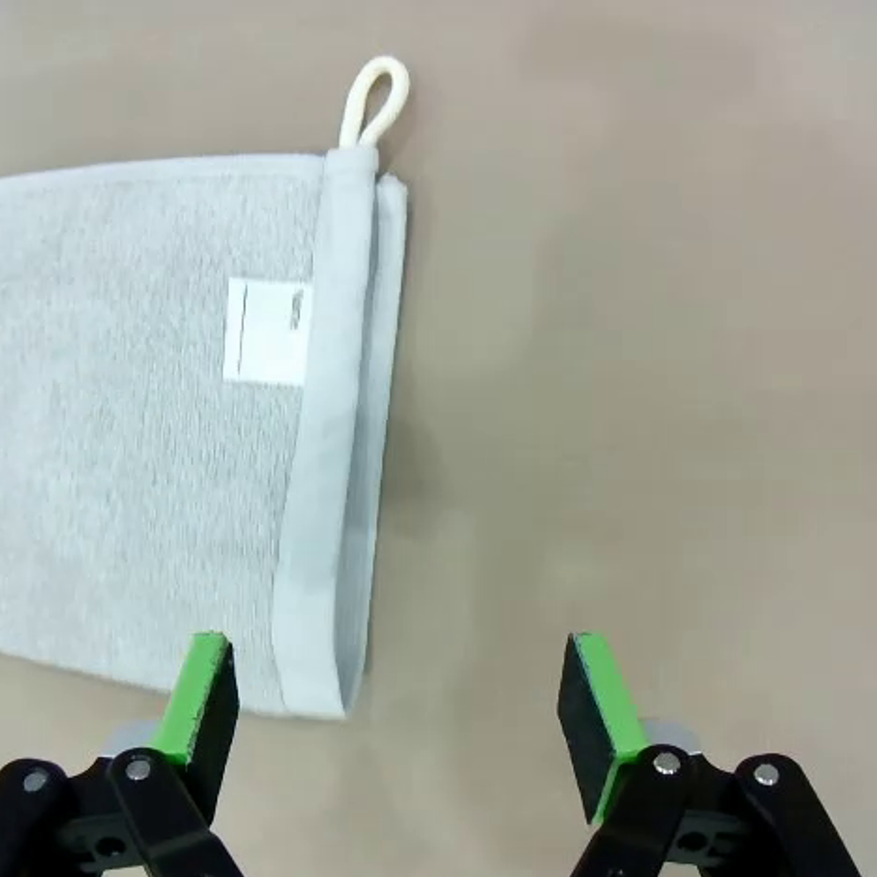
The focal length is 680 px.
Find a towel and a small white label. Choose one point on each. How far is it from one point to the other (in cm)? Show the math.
Towel: pixel (66, 452), depth ≈ 22.3 cm
Small white label: pixel (267, 332), depth ≈ 20.8 cm
Gap in the image plane ≈ 8.5 cm
Depth gap = 22.3 - 20.8 = 1.5 cm
Total distance = sqrt(gap in the image plane^2 + depth gap^2) = sqrt(8.5^2 + 1.5^2) = 8.6 cm
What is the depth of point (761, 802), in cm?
8.1
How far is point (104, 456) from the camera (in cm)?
22.1
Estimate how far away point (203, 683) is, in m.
0.12
